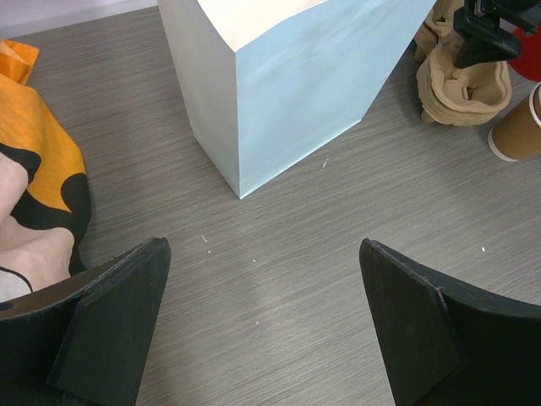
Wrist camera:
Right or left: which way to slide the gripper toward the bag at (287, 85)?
Right
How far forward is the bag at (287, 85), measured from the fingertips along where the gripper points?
5.6 in
